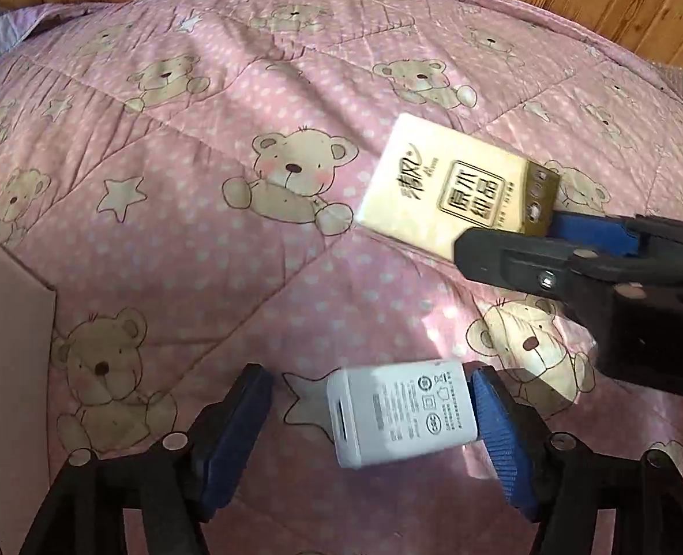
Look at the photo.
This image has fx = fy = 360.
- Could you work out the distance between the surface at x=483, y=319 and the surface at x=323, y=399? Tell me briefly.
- About 7.1 centimeters apart.
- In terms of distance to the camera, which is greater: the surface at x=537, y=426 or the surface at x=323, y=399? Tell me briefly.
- The surface at x=323, y=399, by depth.
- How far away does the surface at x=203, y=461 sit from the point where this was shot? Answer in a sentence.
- The depth is 6.9 centimeters.
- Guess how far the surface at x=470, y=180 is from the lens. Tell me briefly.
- About 12.2 centimeters from the camera.
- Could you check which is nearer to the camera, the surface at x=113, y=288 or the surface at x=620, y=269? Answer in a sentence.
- The surface at x=620, y=269 sits closer.
